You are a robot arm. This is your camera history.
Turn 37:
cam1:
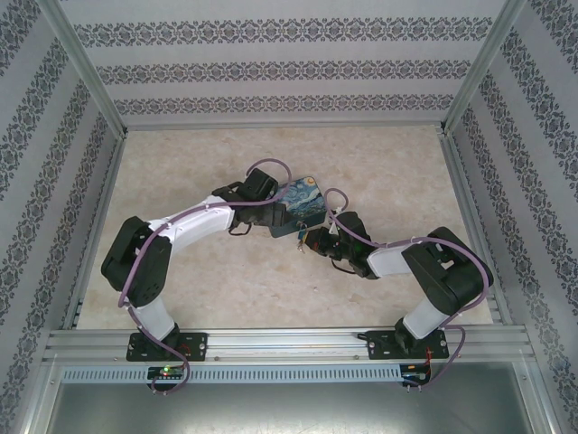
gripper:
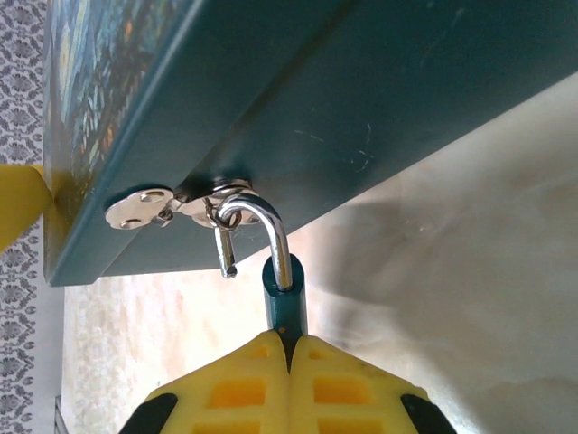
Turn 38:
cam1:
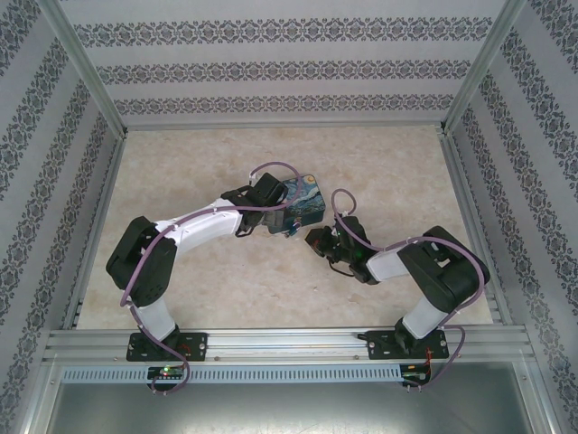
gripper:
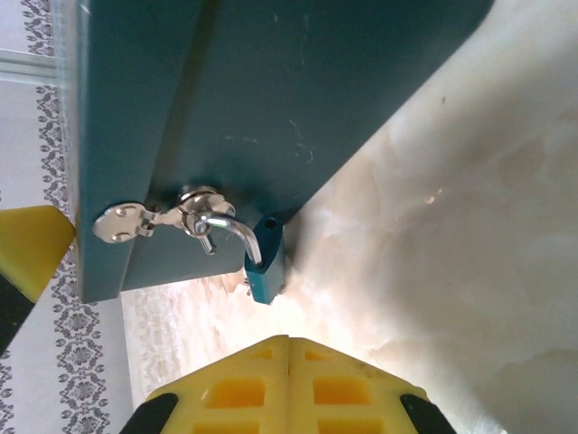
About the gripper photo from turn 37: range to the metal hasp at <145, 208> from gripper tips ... 5 centimeters
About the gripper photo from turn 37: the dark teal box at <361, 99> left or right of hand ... right
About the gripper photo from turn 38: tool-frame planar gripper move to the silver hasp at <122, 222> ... left 4 centimeters, up 3 centimeters
